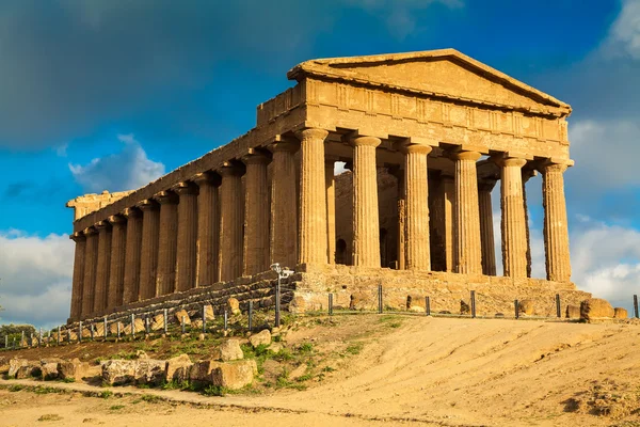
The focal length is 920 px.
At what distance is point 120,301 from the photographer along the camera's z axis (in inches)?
2340

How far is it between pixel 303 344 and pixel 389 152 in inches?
921

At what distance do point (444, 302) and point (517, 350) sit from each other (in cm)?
1618

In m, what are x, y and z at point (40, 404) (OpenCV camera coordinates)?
(-7.54, 5.13, 24.83)

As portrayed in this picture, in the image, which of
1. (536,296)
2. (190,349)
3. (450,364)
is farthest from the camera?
(536,296)

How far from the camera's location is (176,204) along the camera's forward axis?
5481cm

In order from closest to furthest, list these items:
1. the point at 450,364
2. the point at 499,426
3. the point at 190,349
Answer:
the point at 499,426, the point at 450,364, the point at 190,349

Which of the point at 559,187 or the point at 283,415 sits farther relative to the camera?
the point at 559,187

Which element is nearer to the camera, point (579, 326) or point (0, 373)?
point (579, 326)

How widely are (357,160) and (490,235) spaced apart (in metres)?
12.4

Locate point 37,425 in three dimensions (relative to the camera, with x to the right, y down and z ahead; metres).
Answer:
(-6.45, 4.84, 21.09)

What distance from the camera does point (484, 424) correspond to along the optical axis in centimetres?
1698

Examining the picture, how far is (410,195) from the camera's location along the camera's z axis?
42062 millimetres

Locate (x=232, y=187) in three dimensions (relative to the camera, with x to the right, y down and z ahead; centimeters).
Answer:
(-451, -134, 4722)

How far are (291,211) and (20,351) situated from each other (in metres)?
14.9

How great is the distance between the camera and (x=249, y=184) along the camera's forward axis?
44.7 metres

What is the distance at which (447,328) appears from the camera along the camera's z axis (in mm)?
26516

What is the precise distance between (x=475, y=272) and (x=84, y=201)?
123 feet

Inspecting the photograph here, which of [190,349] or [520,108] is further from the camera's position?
[520,108]

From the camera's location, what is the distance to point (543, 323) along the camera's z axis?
2594 centimetres

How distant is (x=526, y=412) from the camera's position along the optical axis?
17766 mm

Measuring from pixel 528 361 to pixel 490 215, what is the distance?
1168 inches

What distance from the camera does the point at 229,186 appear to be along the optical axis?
47.2 m
